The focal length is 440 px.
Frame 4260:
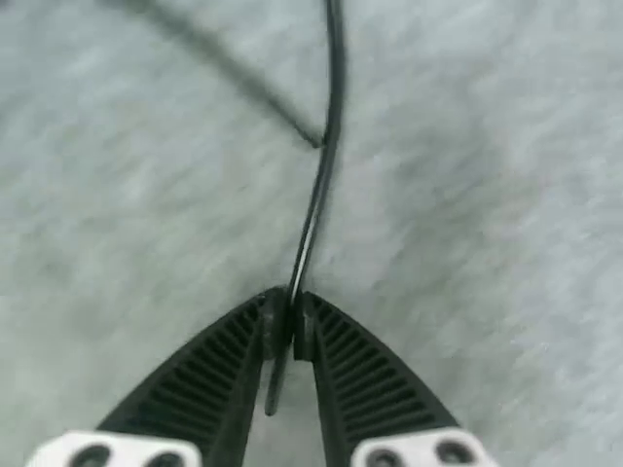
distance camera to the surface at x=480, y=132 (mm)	130
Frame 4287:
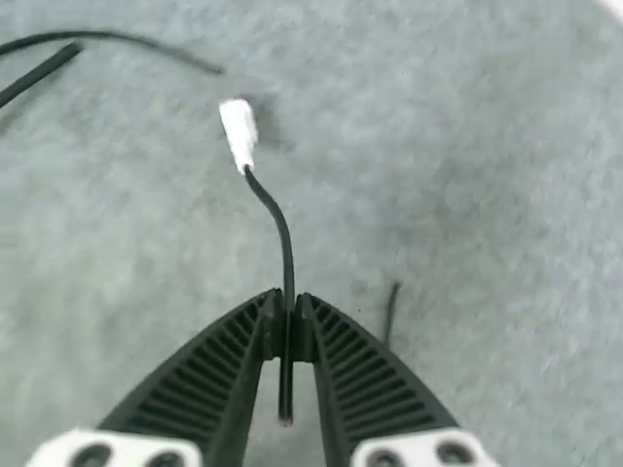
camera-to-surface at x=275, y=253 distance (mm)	255
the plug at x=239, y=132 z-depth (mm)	224
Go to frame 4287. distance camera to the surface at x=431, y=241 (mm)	278
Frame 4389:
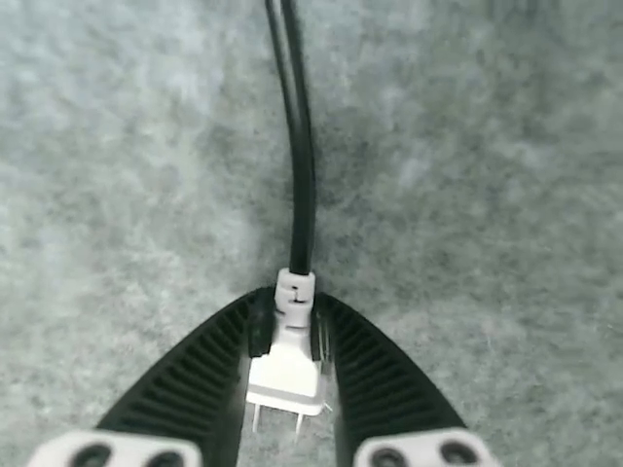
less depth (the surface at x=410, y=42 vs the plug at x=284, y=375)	surface at x=410, y=42
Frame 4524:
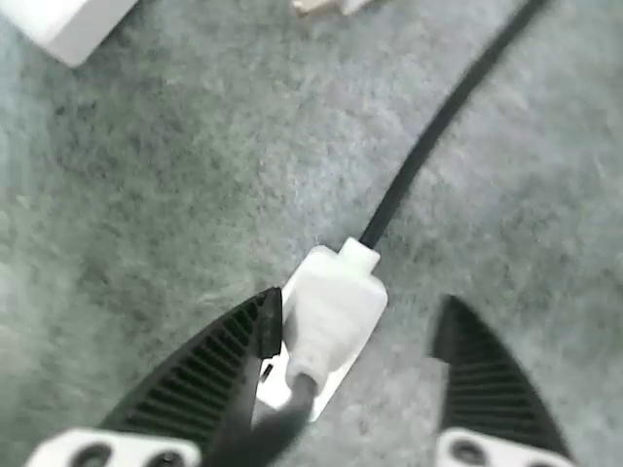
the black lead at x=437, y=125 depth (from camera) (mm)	137
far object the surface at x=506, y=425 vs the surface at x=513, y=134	surface at x=513, y=134
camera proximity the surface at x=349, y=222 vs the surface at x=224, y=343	surface at x=224, y=343
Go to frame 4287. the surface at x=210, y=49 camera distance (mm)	235
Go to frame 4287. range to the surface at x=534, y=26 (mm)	280
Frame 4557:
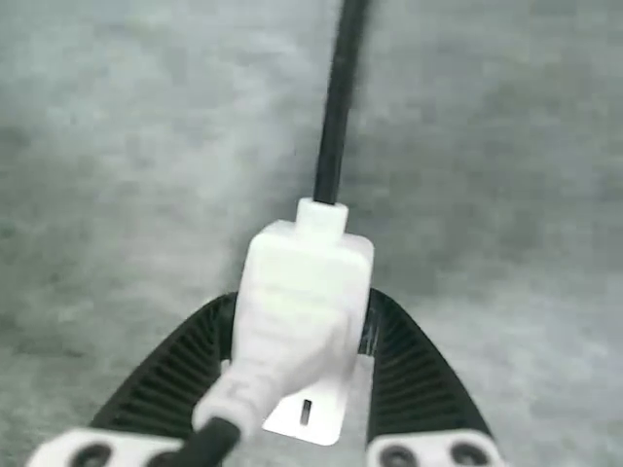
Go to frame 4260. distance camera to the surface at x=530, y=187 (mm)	141
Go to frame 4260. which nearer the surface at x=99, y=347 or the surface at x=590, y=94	surface at x=99, y=347
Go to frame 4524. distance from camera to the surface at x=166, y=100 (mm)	143
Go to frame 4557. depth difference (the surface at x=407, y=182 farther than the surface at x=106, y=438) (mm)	41
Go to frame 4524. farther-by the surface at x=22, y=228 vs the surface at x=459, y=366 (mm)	53
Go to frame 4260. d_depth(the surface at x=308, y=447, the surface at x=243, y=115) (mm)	29
